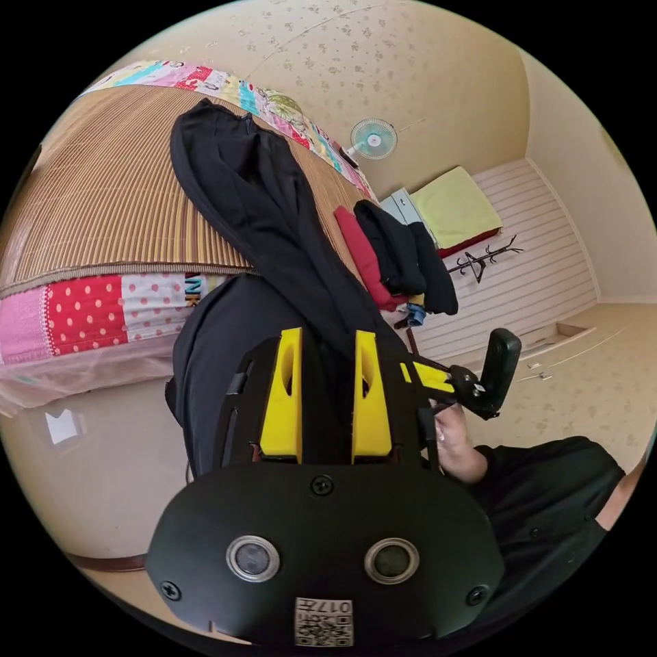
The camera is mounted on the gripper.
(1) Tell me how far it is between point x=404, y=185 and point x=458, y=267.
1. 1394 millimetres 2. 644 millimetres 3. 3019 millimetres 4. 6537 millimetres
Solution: 1
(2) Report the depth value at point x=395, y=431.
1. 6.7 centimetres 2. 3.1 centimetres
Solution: 1
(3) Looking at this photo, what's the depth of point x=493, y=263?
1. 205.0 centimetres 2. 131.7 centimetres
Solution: 1
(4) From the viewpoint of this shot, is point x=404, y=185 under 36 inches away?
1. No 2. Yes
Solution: 1
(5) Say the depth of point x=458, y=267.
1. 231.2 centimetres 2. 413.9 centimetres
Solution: 1
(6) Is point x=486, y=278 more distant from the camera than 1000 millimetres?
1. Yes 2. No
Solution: 1
